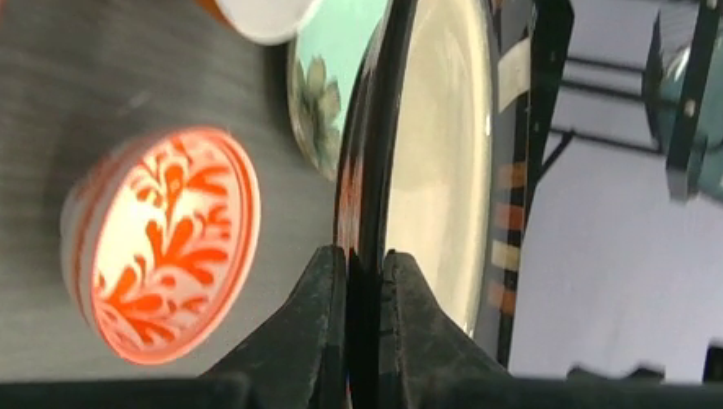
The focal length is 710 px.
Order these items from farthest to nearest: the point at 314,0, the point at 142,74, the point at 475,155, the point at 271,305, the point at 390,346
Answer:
the point at 271,305
the point at 314,0
the point at 142,74
the point at 475,155
the point at 390,346

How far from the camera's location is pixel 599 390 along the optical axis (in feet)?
0.111

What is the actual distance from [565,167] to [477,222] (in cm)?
73.3

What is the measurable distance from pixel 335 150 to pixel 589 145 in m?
0.534

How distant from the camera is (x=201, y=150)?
1.161ft

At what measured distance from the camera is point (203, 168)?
0.368m

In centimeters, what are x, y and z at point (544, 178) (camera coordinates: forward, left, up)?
(97.5, -25.4, 3.7)

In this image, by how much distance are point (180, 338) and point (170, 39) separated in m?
0.156

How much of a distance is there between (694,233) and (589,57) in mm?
272

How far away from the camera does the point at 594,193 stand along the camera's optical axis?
94.7cm

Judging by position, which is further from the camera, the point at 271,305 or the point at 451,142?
the point at 271,305

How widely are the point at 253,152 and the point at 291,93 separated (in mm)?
46

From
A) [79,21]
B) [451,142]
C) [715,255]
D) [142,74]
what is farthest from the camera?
[715,255]

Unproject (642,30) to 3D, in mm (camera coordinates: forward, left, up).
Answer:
(936, -380, 237)

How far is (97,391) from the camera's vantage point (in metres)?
0.034

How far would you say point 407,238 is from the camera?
8.10 inches

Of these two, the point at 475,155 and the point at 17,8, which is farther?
the point at 17,8

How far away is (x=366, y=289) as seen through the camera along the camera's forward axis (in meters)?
0.116

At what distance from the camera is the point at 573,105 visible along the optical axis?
966mm

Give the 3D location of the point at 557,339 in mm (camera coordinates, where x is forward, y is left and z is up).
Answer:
(952, -263, -181)

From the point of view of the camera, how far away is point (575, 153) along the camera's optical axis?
0.961 m

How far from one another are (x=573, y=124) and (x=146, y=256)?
2.395 feet

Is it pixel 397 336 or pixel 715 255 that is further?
pixel 715 255
